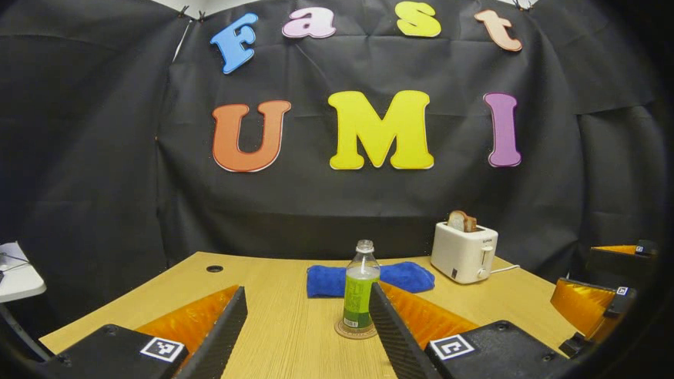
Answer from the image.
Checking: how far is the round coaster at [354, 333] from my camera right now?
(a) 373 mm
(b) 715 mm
a
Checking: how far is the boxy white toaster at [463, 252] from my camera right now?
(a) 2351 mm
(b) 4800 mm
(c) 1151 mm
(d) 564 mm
d
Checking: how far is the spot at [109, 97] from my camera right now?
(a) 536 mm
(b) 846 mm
a
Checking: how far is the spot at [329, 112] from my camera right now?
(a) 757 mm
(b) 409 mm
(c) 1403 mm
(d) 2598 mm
a
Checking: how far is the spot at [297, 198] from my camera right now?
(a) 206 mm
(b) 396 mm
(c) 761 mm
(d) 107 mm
c
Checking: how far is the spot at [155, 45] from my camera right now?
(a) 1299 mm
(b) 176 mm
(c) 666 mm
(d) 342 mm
c
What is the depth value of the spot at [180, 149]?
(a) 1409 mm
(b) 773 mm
b
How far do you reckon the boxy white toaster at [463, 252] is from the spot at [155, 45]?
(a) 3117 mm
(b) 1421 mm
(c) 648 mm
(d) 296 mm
b
